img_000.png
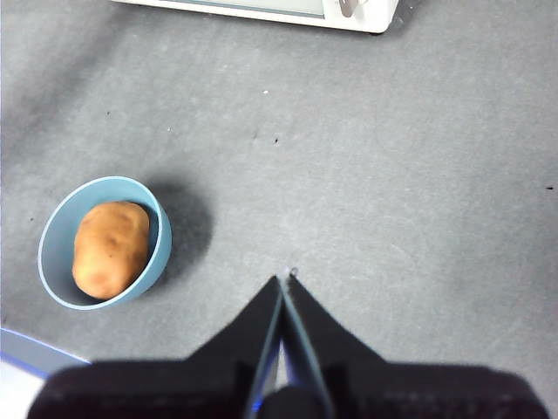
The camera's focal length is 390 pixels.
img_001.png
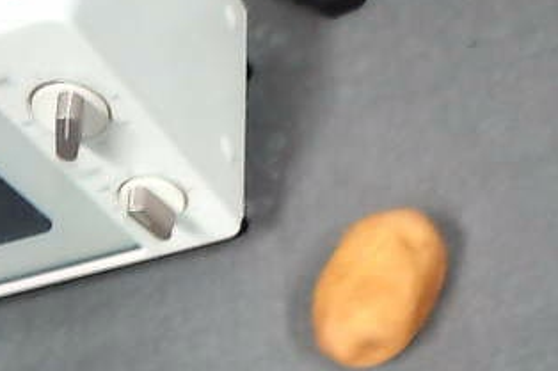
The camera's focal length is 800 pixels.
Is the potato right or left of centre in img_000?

Left.

